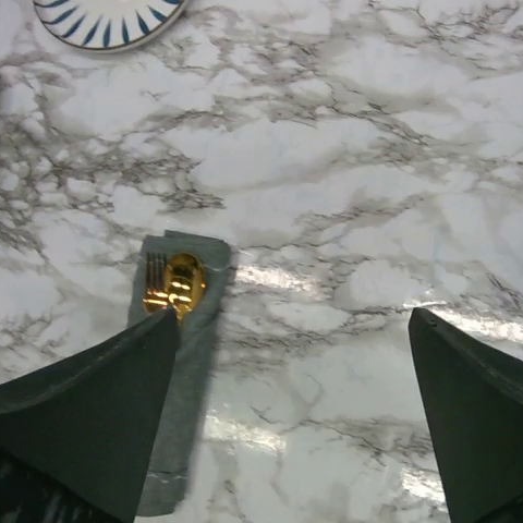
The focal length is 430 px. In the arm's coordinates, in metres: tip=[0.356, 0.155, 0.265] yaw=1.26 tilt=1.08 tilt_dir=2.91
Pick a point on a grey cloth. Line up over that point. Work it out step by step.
Grey cloth: pixel (183, 409)
Spot straight below the gripper: (346, 338)
Offset right in the image ≈ -0.147 m
Offset up in the image ≈ -0.061 m
Image right, in the arm's axes = (cos(yaw), sin(yaw)) = (cos(1.26), sin(1.26)) = (0.306, 0.952)
Image up, in the arm's axes = (-sin(yaw), cos(yaw)) = (-0.952, 0.306)
Move = offset right · image right + offset up · image up = -0.147 · (0.306, 0.952) + (-0.061) · (-0.952, 0.306) = (0.013, -0.159) m
Goal = tip + move = (0.356, 0.155) + (0.013, -0.159) = (0.369, -0.004) m
Distance to move = √(0.013² + (-0.159)²) = 0.160 m
Already lined up (within 0.02 m)? 0.160 ≥ 0.02, so no
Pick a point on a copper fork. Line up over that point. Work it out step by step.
Copper fork: pixel (155, 300)
Spot straight below the gripper: (346, 338)
Offset right in the image ≈ -0.177 m
Offset up in the image ≈ 0.038 m
Image right, in the arm's axes = (cos(yaw), sin(yaw)) = (cos(1.26), sin(1.26)) = (0.306, 0.952)
Image up, in the arm's axes = (-sin(yaw), cos(yaw)) = (-0.952, 0.306)
Move = offset right · image right + offset up · image up = -0.177 · (0.306, 0.952) + 0.038 · (-0.952, 0.306) = (-0.090, -0.157) m
Goal = tip + move = (0.356, 0.155) + (-0.090, -0.157) = (0.266, -0.002) m
Distance to move = √((-0.090)² + (-0.157)²) = 0.181 m
Already lined up (within 0.02 m)? 0.181 ≥ 0.02, so no
